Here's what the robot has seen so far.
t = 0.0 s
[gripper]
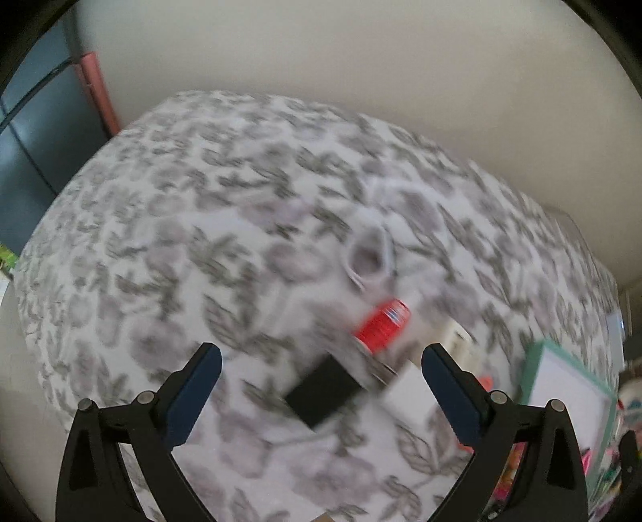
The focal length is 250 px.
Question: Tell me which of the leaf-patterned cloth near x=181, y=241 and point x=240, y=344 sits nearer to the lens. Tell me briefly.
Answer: It's point x=240, y=344.

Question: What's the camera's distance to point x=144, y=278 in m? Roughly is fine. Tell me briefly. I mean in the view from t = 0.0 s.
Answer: About 0.23 metres from the camera.

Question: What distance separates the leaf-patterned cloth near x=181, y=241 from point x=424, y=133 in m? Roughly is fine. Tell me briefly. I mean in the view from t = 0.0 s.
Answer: Just about 0.43 metres.

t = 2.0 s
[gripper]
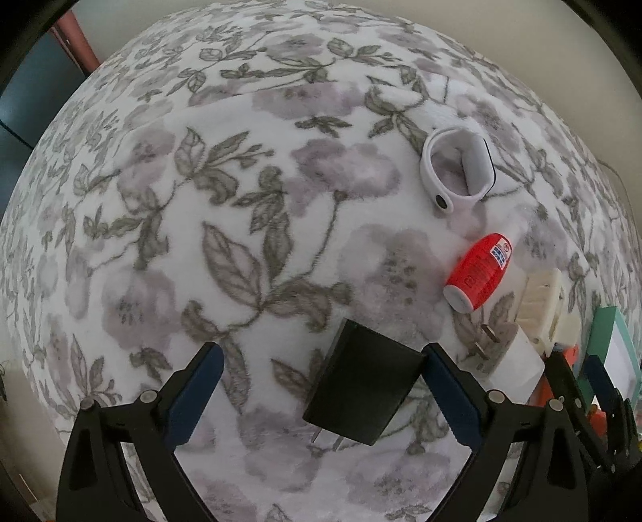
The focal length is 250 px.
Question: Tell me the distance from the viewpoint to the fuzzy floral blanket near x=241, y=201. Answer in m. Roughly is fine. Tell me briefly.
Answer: The depth is 0.14 metres.

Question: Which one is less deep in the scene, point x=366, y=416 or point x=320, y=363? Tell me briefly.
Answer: Point x=366, y=416 is closer to the camera.

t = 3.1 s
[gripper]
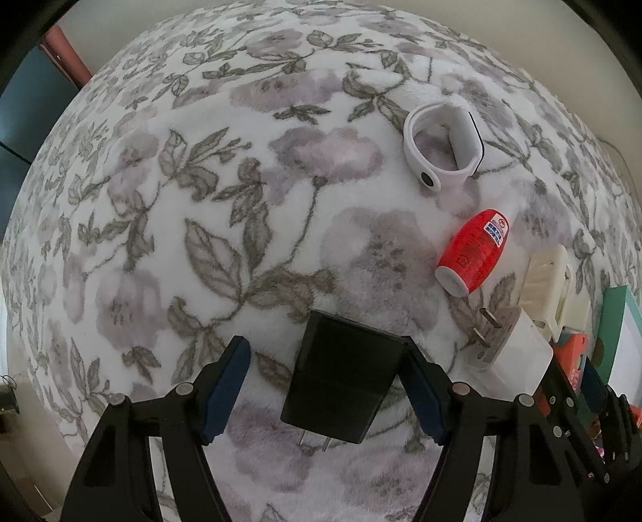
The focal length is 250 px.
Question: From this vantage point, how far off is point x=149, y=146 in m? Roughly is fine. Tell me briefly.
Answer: It's about 0.14 metres away.

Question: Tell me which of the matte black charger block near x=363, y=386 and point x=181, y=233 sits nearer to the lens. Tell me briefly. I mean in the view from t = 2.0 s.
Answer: Looks like the matte black charger block near x=363, y=386.

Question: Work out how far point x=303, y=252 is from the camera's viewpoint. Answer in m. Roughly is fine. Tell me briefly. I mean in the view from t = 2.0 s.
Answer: Roughly 0.13 metres from the viewpoint.

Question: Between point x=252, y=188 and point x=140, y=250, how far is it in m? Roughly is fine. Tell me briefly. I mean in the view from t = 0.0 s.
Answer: My estimate is 0.16 metres.

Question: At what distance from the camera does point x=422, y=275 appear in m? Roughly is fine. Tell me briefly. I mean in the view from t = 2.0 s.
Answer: 0.13 metres from the camera.

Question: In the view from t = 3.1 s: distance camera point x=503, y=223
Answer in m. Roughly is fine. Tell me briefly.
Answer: About 0.11 metres.

